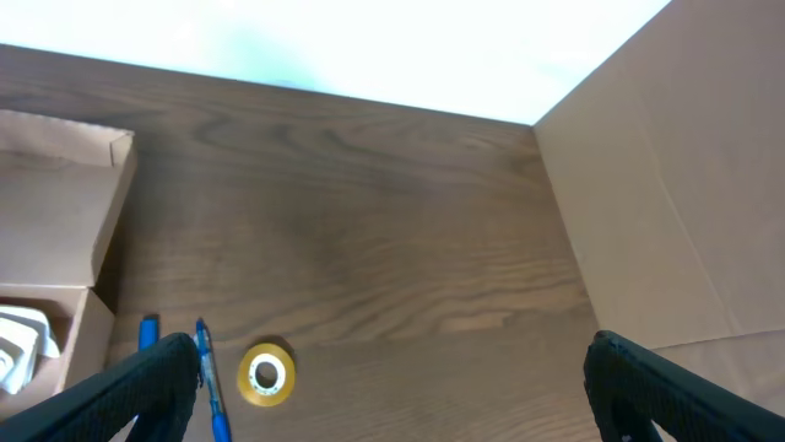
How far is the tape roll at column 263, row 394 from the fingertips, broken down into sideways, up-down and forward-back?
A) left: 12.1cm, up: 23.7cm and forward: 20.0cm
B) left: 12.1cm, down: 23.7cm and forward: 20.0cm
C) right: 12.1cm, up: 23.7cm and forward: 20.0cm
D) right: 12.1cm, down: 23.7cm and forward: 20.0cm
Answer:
B
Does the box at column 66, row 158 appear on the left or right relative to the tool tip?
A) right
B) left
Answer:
B
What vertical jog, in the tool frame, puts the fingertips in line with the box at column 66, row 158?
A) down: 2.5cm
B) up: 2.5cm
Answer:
A
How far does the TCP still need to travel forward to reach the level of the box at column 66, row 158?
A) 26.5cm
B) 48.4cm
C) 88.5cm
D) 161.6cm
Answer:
A
